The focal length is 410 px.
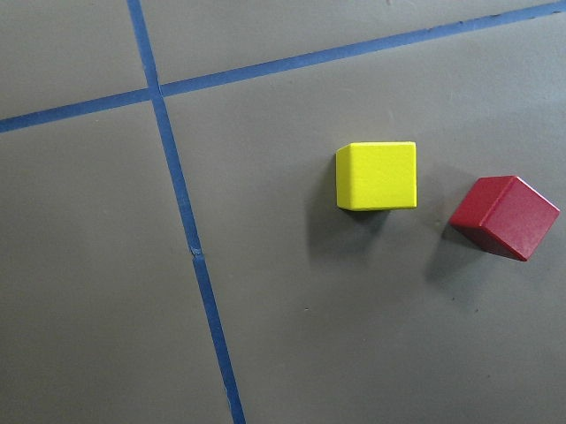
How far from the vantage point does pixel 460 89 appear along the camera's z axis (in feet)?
1.17

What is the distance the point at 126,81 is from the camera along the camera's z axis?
0.33 m

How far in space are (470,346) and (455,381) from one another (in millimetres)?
33

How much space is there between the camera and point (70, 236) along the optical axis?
1.077ft

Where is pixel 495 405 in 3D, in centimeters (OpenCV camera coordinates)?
(19.0, 17.2, 36.7)

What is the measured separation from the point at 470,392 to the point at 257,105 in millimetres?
312

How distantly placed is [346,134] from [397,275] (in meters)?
0.13

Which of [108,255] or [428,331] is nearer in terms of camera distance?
[108,255]

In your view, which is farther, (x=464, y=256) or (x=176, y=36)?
(x=464, y=256)

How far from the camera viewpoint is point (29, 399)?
329 mm

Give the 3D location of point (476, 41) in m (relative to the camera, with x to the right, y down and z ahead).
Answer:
(0.167, -0.150, 0.356)

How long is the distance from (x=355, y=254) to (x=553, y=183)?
0.19 meters

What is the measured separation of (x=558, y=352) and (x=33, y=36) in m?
0.52

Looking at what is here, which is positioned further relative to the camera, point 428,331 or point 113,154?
point 428,331

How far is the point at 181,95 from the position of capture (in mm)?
333

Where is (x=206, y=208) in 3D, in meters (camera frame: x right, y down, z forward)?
(-0.063, -0.005, 0.338)

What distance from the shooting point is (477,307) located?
36.3cm

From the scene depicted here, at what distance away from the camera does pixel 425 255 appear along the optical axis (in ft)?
1.17

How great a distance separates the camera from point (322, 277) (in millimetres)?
349

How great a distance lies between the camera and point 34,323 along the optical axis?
1.075 ft
